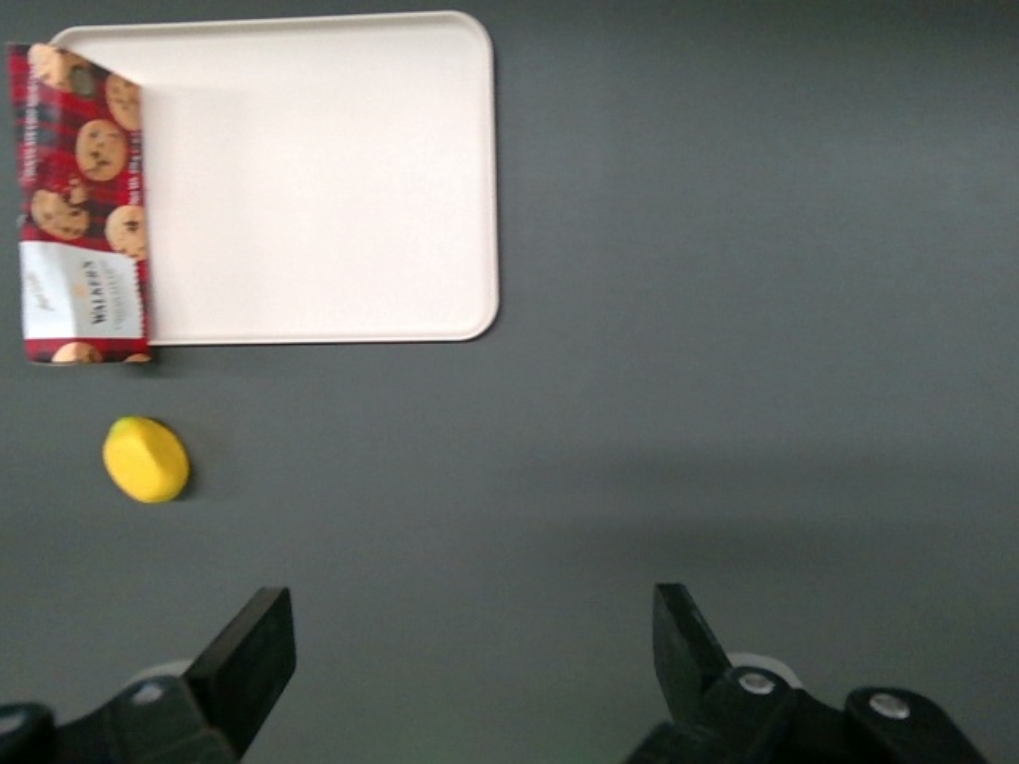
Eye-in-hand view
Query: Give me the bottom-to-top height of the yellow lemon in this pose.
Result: The yellow lemon rises 0.036 m from the tabletop.
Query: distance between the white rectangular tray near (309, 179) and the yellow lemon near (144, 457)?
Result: The 3D distance between the white rectangular tray near (309, 179) and the yellow lemon near (144, 457) comes to 0.291 m.
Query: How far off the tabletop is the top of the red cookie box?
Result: Measured up from the tabletop, the highest point of the red cookie box is at 0.096 m.
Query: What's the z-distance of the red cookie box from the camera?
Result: By my estimate, the red cookie box is 0.500 m from the camera.
